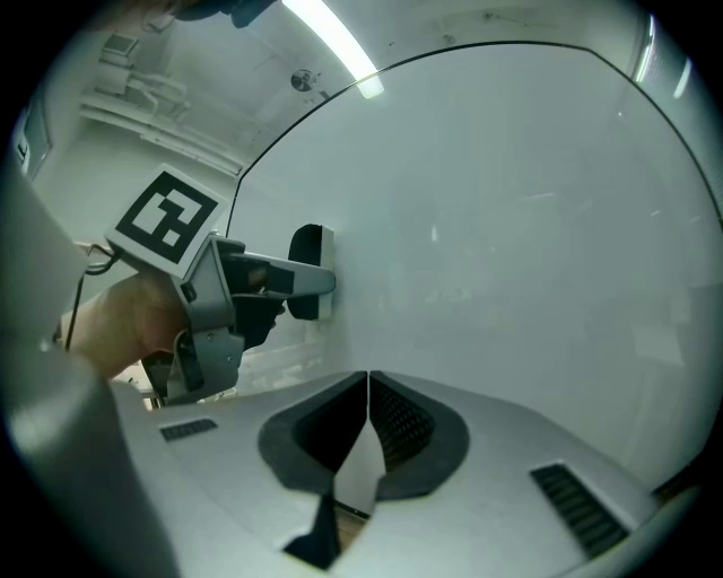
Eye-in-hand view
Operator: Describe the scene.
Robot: A fisheye view shows a large, glossy white surface with a thin dark border filling much of the frame. On the left, a hand-held gripper with a black-and-white square marker holds a black and white block against it. A grey gripper with black fingertips is in the foreground, and pipes and lights are visible on the ceiling.
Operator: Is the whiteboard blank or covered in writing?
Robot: Mostly blank
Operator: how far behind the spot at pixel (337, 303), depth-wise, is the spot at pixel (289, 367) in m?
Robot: around 0.037 m
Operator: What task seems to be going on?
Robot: Wiping a whiteboard
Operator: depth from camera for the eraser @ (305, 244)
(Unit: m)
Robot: around 0.194 m
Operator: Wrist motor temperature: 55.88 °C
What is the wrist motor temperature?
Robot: The wrist motor temperature is 55.88 °C.
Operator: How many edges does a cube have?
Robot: A cube has 12 edges.
